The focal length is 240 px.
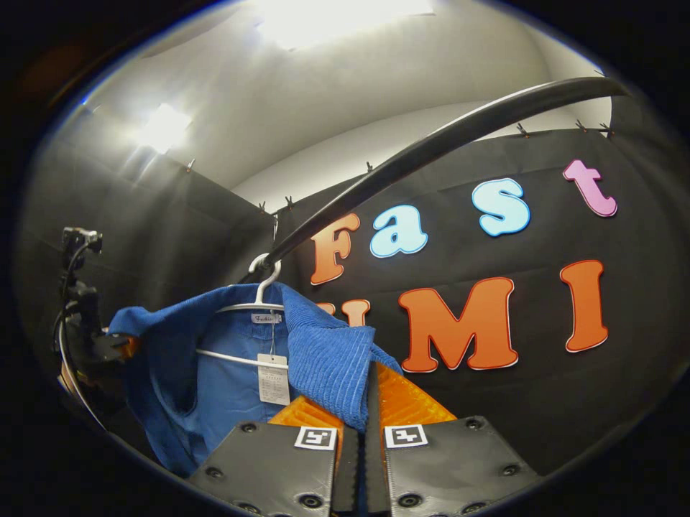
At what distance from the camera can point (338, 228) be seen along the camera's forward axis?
3.642ft

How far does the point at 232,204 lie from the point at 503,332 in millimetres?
1377

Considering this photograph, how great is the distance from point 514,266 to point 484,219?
0.223 metres

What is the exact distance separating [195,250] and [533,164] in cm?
155.8

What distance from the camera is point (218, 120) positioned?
1.504 meters

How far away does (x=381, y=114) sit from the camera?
178.8 centimetres

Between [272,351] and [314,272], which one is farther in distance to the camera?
[314,272]

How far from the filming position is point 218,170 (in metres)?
2.167

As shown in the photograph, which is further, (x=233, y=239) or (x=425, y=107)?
(x=425, y=107)

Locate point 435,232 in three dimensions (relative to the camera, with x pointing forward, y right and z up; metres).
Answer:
(0.789, 0.331, 0.111)

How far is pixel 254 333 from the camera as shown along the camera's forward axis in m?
0.345

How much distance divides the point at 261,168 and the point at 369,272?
2170mm

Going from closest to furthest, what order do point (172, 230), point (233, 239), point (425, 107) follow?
point (172, 230), point (233, 239), point (425, 107)

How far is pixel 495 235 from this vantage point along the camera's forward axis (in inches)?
25.09

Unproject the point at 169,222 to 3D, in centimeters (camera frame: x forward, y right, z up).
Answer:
(83.3, -83.0, 19.8)

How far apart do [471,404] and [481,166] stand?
1.017 meters

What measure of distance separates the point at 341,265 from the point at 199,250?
0.688m

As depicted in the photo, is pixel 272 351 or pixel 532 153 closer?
pixel 272 351

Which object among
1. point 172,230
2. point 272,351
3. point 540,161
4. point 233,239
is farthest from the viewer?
point 233,239

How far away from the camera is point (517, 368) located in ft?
1.444

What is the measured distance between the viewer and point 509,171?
0.690 m

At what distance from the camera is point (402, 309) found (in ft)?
2.459

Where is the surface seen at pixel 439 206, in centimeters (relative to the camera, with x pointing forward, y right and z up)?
(82.6, 36.7, 23.4)
